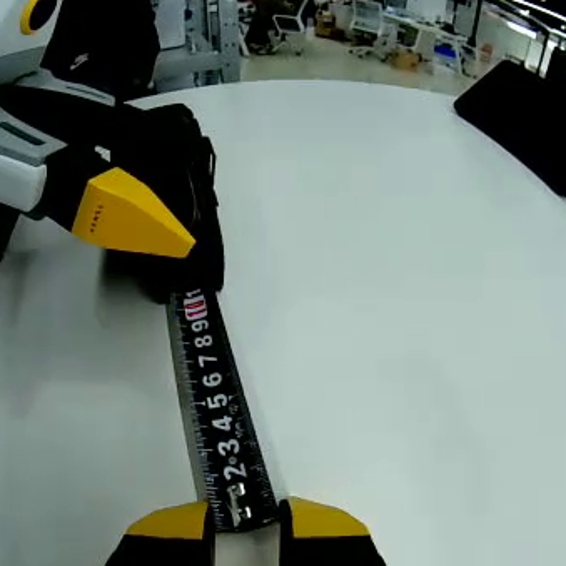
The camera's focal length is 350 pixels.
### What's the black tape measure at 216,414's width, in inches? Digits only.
1.0

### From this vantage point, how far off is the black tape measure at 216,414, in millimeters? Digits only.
131

